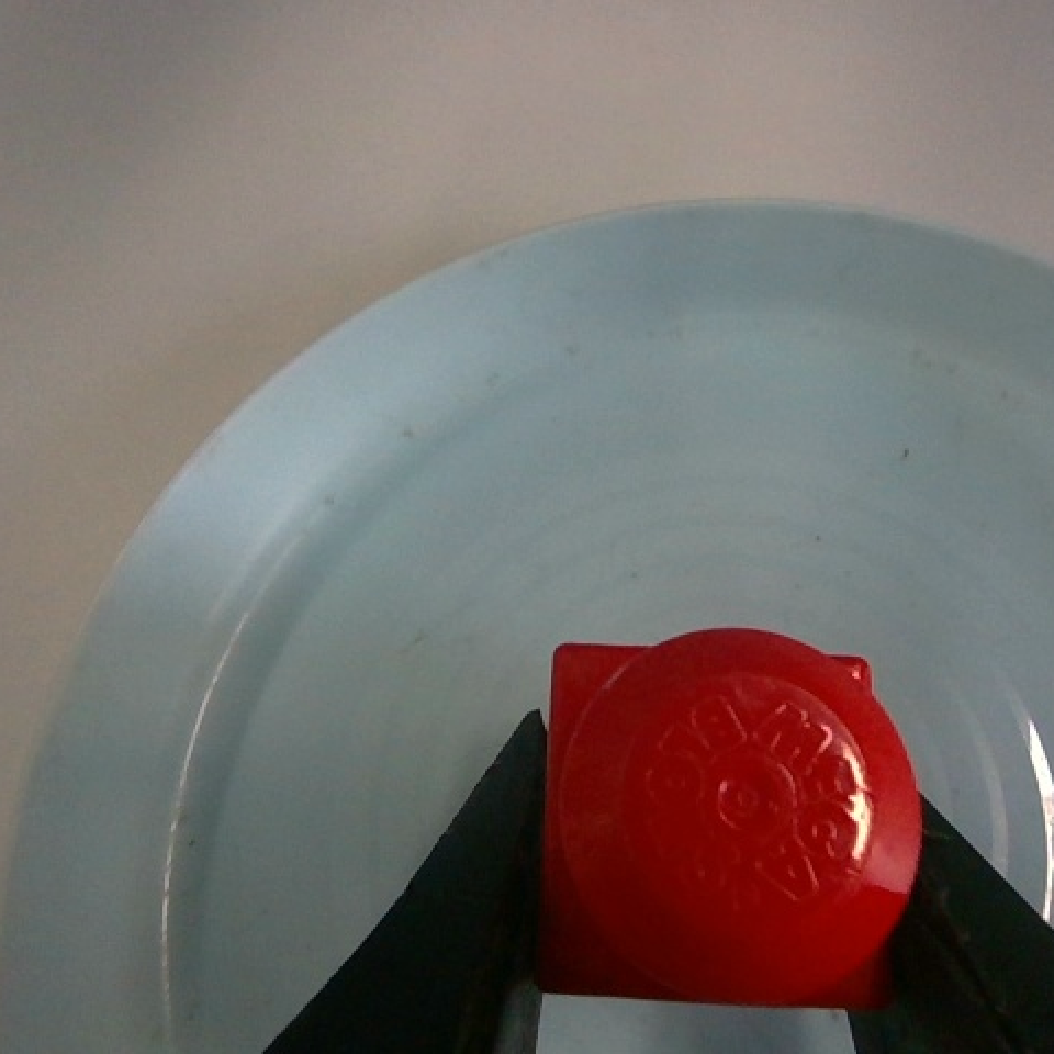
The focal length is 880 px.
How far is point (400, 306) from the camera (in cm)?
14.3
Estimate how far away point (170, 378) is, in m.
0.17
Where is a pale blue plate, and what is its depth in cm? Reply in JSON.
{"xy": [330, 572], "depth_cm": 14.3}
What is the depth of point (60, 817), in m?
0.12
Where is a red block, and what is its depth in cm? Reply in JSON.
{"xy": [734, 824], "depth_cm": 6.7}
